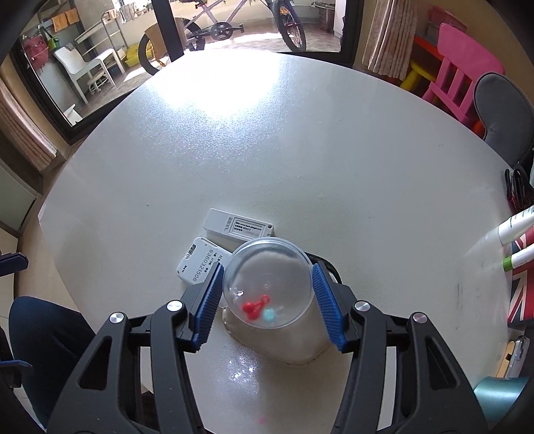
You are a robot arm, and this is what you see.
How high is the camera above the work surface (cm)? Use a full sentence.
The lens's height over the work surface is 15.9 cm.

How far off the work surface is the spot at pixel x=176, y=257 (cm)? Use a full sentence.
Relative to the work surface, the height of the spot at pixel x=176, y=257 is 0.0 cm.

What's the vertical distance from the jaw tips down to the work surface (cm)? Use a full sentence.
To bring its tips level with the work surface, the hand must descend 2.6 cm.

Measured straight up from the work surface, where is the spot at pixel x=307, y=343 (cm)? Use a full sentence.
The spot at pixel x=307, y=343 is 1.9 cm above the work surface.

